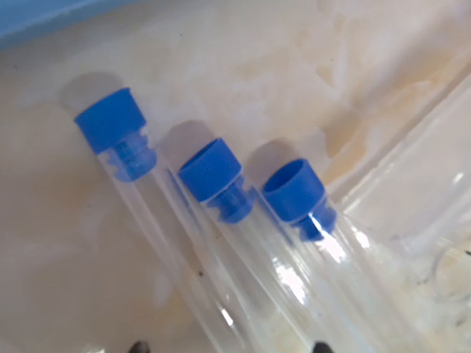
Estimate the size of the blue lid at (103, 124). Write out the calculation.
Actual size ≈ 1.6 cm
Edges: (84, 136), (137, 105)
Size in the image = √((137 - 84)² + (136 - 105)²) = 61 px
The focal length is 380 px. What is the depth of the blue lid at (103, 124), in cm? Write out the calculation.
Distance = focal length × actual size / size in the image = 380 × 1.6 / 61 = 10.0 cm
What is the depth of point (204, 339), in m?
0.116
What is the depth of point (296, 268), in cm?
11.8
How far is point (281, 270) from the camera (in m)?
0.118
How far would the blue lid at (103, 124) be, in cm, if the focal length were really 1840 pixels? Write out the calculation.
Distance = focal length × actual size / size in the image = 1840 × 1.6 / 61 = 48.3 cm
